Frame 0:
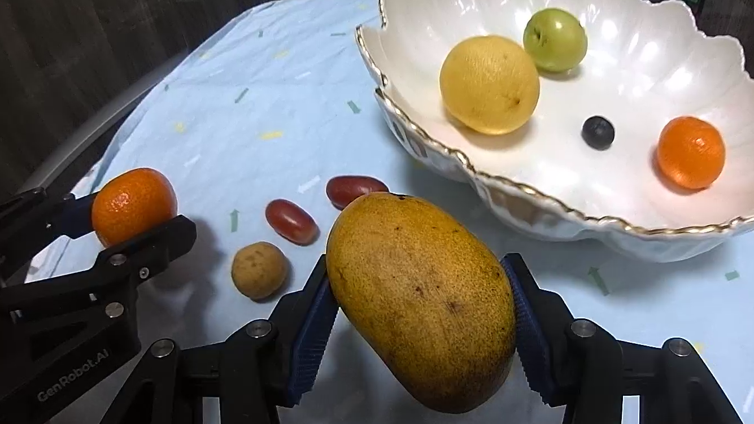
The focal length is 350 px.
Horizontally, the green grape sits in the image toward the right.
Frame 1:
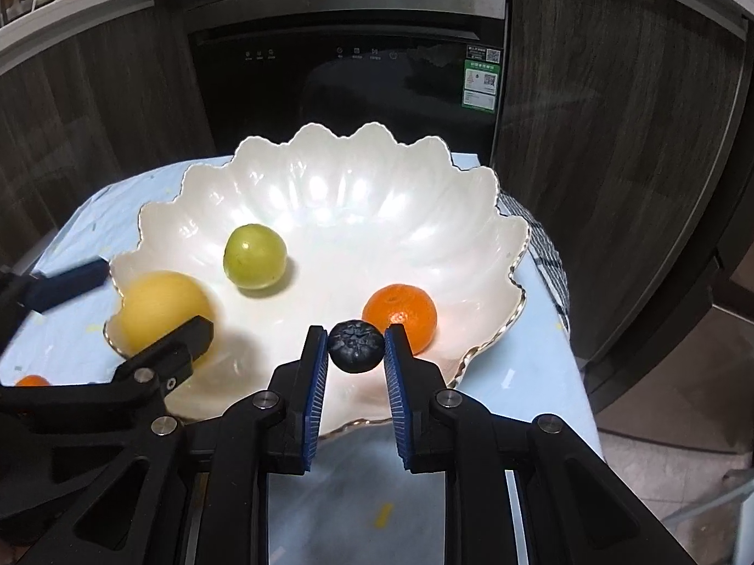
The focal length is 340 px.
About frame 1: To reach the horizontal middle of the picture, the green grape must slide right.
